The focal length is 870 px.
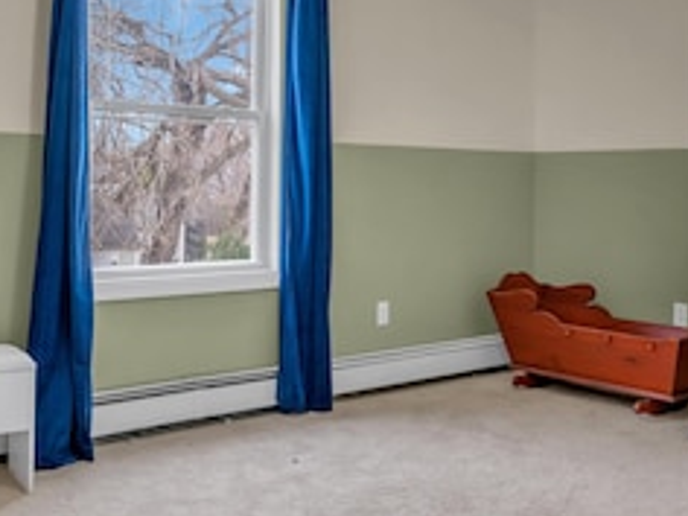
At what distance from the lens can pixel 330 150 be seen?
4.22m

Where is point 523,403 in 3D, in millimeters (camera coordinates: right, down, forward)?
(861, 695, 4500)

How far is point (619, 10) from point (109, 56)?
9.52ft

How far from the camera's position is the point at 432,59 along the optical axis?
481 centimetres

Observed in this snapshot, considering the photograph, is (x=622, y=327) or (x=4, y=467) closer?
(x=4, y=467)

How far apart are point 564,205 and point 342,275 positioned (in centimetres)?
158

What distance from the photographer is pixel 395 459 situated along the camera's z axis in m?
3.56

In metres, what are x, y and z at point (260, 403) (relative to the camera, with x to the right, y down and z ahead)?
(-0.40, 0.67, 4.19)

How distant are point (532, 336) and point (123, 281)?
7.28 feet

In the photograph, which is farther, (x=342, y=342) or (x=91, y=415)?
(x=342, y=342)

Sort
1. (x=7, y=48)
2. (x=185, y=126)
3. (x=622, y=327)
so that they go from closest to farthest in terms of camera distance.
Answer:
1. (x=7, y=48)
2. (x=185, y=126)
3. (x=622, y=327)

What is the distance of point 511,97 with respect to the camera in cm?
525

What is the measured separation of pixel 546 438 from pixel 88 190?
7.15 ft

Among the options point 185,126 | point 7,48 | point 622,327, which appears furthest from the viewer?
point 622,327

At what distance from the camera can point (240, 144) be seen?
13.7 feet

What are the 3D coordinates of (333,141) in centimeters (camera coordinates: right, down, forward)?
(-6, -60, 438)

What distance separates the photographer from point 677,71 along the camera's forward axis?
15.5 ft

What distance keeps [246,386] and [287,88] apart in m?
1.41

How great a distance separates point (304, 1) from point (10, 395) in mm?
2200

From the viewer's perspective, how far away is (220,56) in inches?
158

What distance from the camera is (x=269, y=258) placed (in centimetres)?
424

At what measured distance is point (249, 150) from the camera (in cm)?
419

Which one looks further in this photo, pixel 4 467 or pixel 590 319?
pixel 590 319
